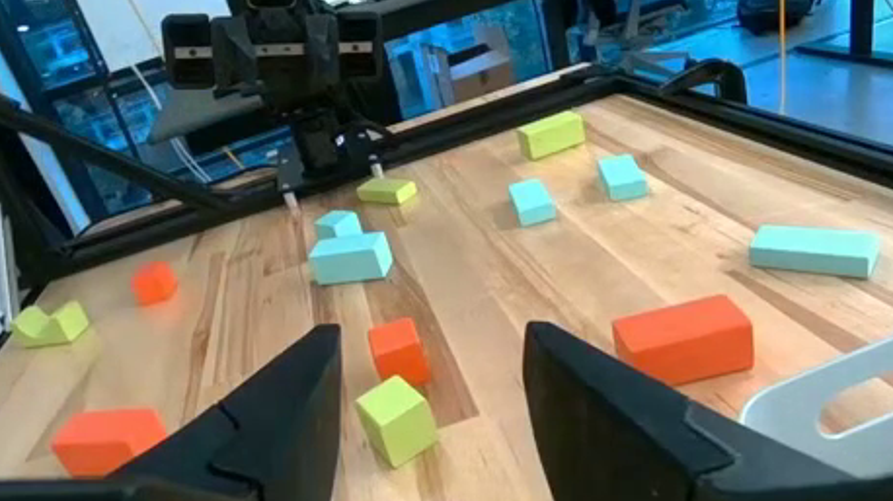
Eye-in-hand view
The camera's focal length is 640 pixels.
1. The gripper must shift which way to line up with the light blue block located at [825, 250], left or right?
right
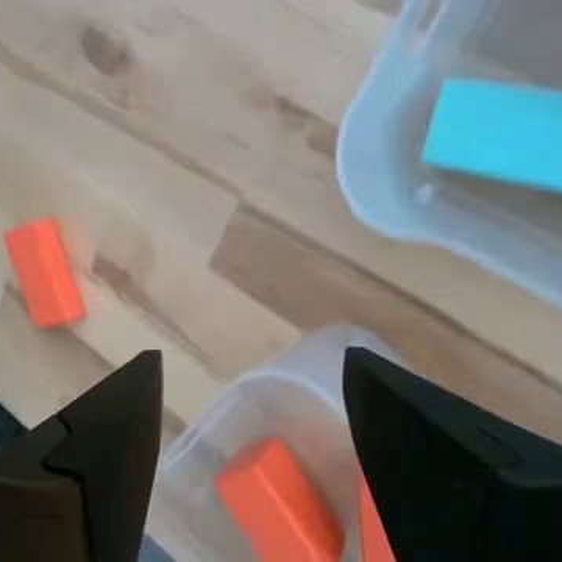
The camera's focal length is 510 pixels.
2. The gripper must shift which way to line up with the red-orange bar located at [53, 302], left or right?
left
